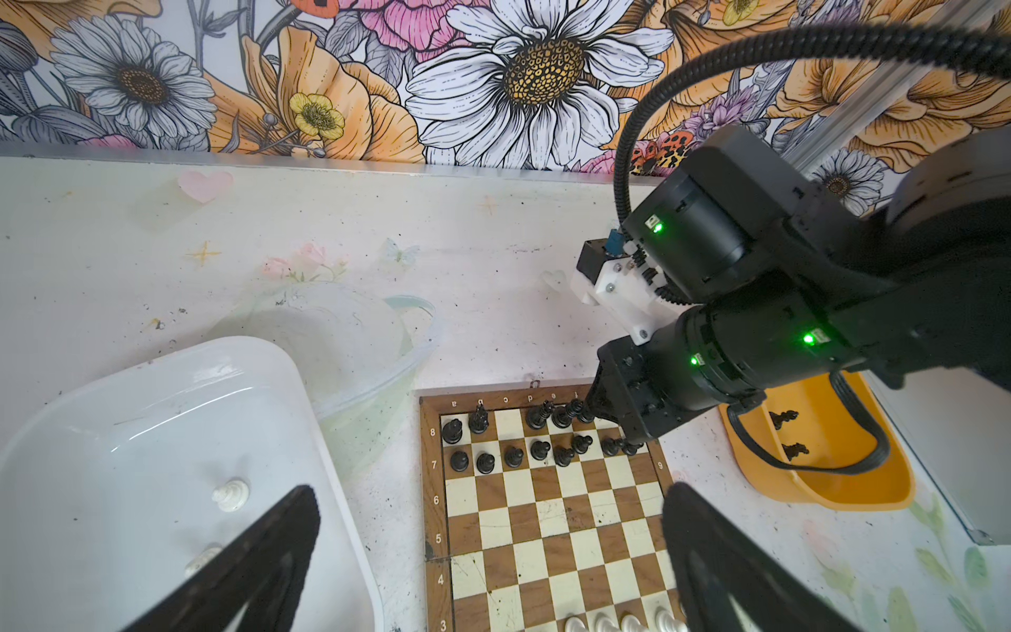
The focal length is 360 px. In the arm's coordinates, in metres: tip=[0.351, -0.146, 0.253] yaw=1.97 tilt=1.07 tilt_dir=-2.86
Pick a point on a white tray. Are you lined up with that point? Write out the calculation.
White tray: at (137, 394)
Spot straight below the gripper: (425, 542)
Error right in the image: about -0.218 m
Error up in the image: about 0.083 m
Image right, in the arm's axes = (cos(yaw), sin(yaw)) = (cos(1.97), sin(1.97)) = (-0.389, 0.921)
Image up, in the arm's axes = (-sin(yaw), cos(yaw)) = (-0.921, -0.389)
Move = error right * image right + error up * image up = -0.218 * (-0.389, 0.921) + 0.083 * (-0.921, -0.389) = (0.008, -0.233) m
New position = tip + move = (0.351, -0.146) + (0.008, -0.233) = (0.359, -0.379) m
Distance to move = sqrt(0.008^2 + (-0.233)^2) = 0.233 m
Lined up (within 0.02 m)? 0.233 >= 0.02, so no
